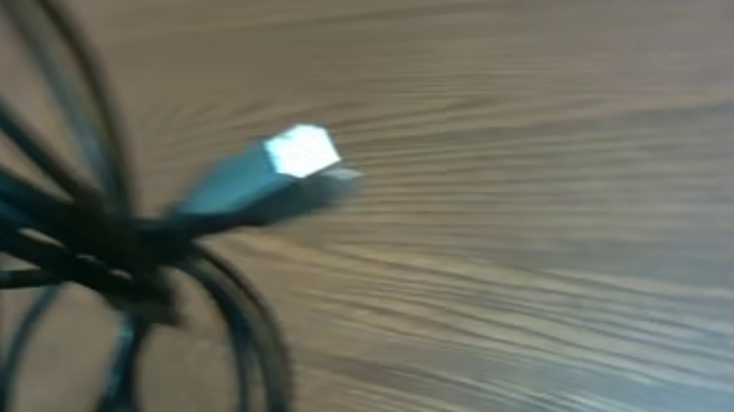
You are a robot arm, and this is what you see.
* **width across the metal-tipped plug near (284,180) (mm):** 20
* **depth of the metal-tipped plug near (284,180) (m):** 0.164
